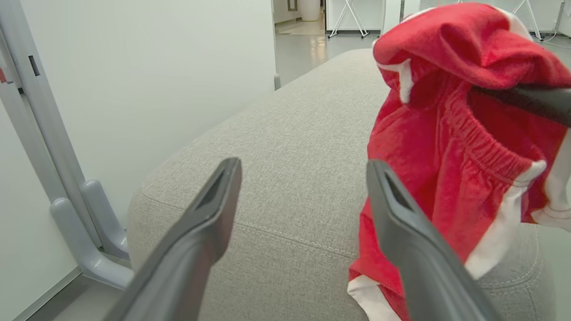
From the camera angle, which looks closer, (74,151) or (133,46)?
(74,151)

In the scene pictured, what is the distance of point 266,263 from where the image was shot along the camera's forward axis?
350 millimetres

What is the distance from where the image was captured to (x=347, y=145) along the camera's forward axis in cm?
45.3

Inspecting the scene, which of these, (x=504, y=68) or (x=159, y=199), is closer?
(x=504, y=68)

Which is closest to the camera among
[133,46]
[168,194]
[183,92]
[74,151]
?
[168,194]

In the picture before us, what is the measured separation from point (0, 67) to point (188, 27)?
0.467 m

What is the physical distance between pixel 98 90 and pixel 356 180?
57.2cm

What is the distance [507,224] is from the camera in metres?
0.176

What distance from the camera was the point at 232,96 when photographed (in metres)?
1.099

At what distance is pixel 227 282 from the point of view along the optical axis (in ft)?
1.237

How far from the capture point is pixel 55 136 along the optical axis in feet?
1.934

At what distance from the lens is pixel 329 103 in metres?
0.597

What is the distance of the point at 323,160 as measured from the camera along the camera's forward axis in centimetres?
42.7

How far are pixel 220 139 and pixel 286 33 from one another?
13.200ft

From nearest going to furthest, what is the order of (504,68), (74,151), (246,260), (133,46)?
(504,68), (246,260), (74,151), (133,46)

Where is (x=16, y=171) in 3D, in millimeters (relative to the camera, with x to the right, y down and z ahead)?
(-461, 19, 535)

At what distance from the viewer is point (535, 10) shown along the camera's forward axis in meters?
2.835

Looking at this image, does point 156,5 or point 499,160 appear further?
point 156,5

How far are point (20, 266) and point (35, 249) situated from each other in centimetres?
3.6

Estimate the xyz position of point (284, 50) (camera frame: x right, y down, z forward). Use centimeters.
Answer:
(-0.8, -114.6, 322.7)

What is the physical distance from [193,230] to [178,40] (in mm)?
871

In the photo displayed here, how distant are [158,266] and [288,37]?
13.639 feet

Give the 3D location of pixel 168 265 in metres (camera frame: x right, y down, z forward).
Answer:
(-0.025, 0.023, 0.069)
